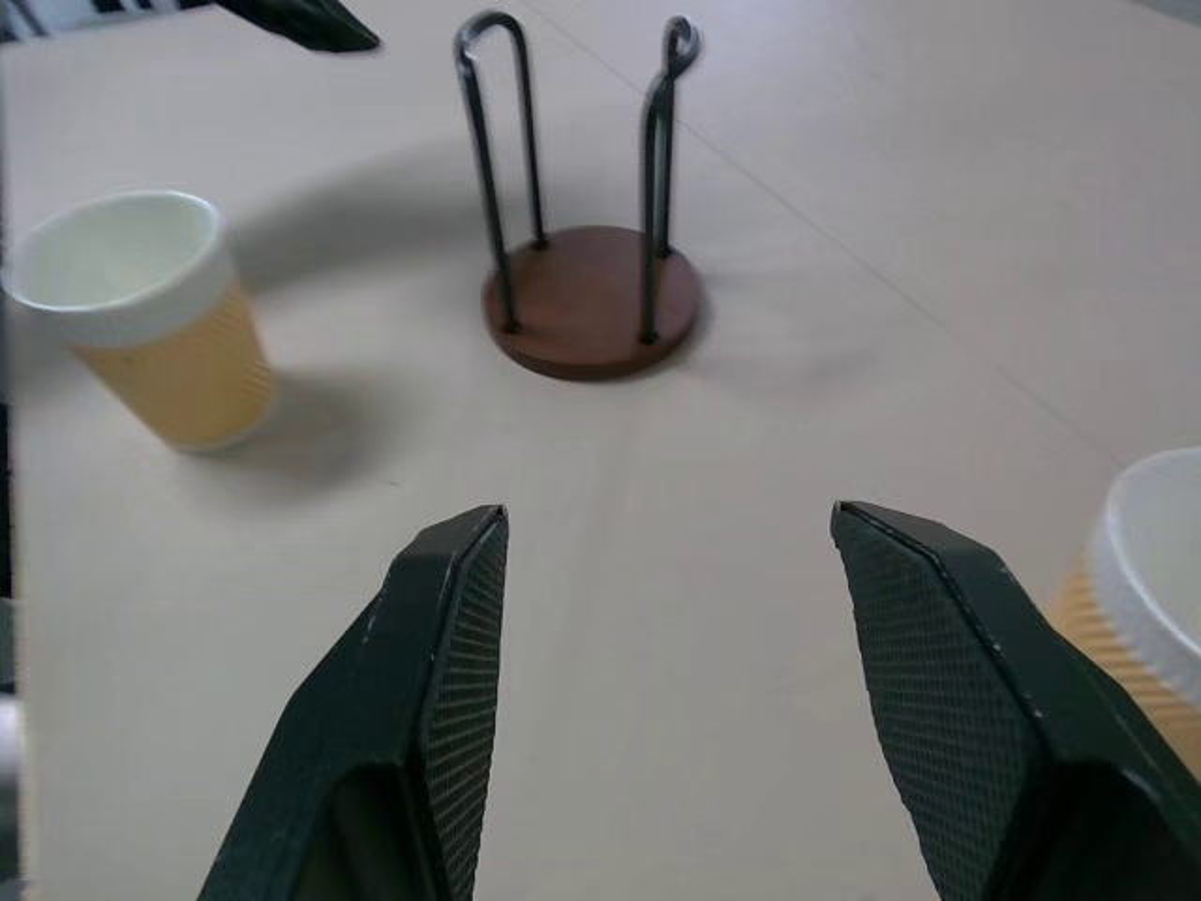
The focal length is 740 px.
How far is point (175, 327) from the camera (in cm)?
25.9
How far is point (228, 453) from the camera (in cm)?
31.7
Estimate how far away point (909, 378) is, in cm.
33.0
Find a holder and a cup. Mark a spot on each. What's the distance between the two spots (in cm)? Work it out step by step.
Holder: at (610, 295), depth ≈ 35.9 cm
Cup: at (132, 273), depth ≈ 28.4 cm
Offset across the image ≈ 18.8 cm
Depth offset = 35.9 - 28.4 = 7.5 cm
Distance = √(offset across the image² + depth offset²) = √(18.8² + 7.5²) = 20.2 cm
